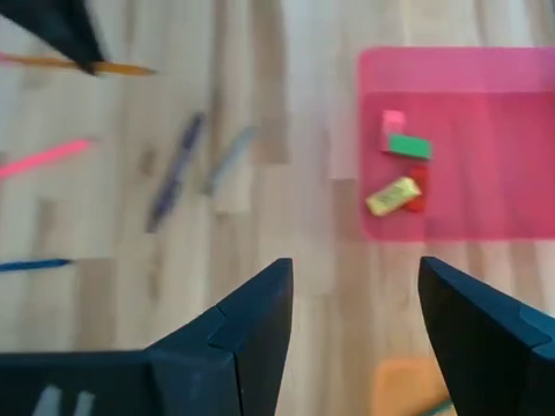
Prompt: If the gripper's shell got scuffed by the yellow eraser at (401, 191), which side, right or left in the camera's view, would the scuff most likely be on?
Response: right

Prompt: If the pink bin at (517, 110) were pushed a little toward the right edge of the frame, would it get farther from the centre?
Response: yes

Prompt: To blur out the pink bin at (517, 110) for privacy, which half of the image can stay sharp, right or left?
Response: left

